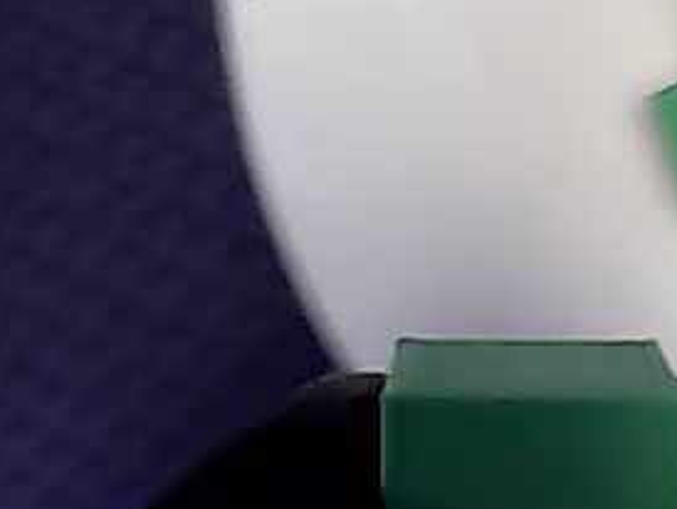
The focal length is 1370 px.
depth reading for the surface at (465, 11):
23.7 centimeters
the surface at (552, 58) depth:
22.9 centimeters
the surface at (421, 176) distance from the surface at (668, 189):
4.3 centimeters
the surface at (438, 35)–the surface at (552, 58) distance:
2.1 centimeters
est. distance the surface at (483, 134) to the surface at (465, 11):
2.2 centimeters
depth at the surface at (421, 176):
23.5 centimeters
